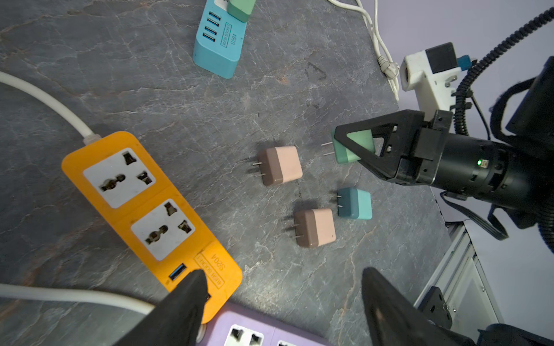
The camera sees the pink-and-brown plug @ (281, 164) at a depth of 9.0 in.
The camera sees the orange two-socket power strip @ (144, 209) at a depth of 6.0 in.
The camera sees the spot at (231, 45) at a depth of 8.9 in.
